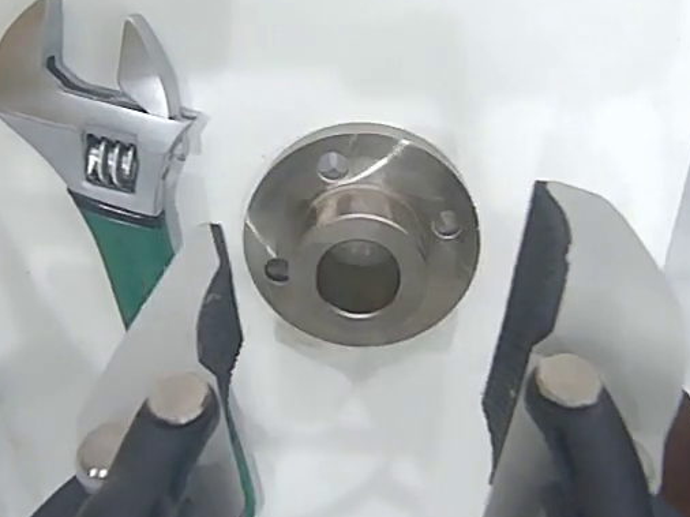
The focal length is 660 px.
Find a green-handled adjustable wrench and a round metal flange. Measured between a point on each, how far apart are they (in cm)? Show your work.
Green-handled adjustable wrench: pixel (115, 146), depth: about 14.5 cm
Round metal flange: pixel (364, 242), depth: about 14.3 cm
Difference across the image: about 6.0 cm
Depth difference = 14.5 - 14.3 = 0.2 cm
Distance = sqrt(difference across the image^2 + depth difference^2) = sqrt(6.0^2 + 0.2^2) = 6.0 cm
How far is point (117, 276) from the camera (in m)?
0.160
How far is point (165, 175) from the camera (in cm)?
15.1
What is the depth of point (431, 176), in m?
0.147
